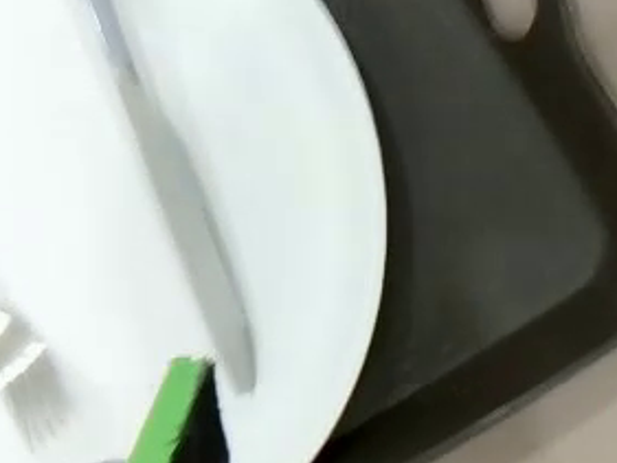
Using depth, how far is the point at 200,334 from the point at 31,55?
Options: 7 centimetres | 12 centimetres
12 centimetres
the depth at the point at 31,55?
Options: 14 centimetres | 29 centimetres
29 centimetres
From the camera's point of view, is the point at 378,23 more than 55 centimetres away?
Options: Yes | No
No
